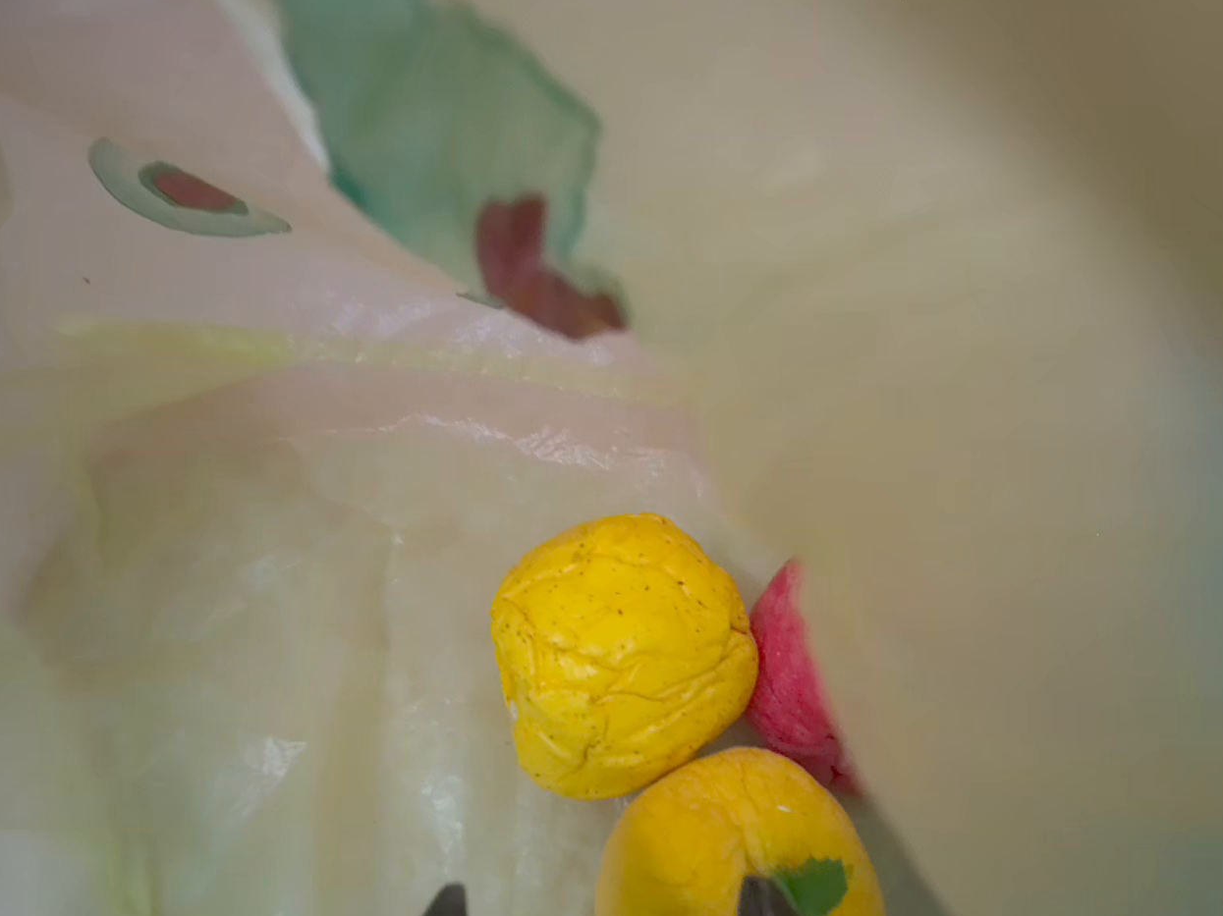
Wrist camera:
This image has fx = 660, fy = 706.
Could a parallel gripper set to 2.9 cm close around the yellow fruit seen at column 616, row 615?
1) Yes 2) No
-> 2
